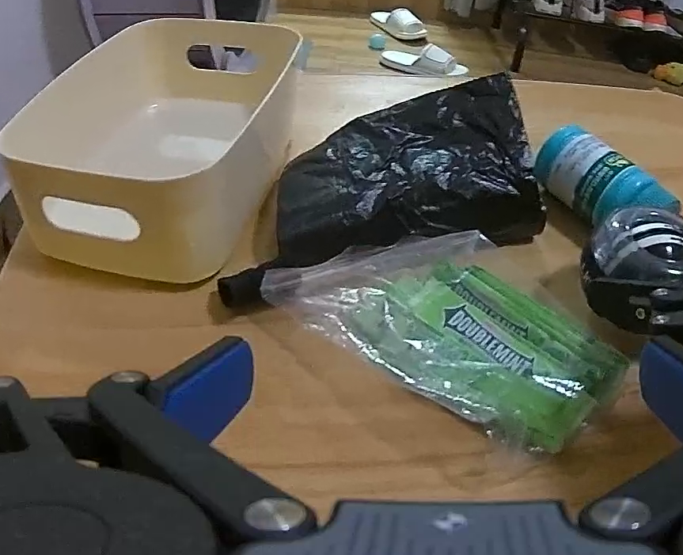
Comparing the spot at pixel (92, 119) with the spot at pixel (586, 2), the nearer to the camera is the spot at pixel (92, 119).
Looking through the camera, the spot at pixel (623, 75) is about 175 cm away.
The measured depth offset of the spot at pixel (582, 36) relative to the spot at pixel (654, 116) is 146 cm.
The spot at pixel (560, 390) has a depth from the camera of 24 cm.
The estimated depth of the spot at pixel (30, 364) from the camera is 26 cm.
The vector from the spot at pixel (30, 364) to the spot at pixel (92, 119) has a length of 18 cm.
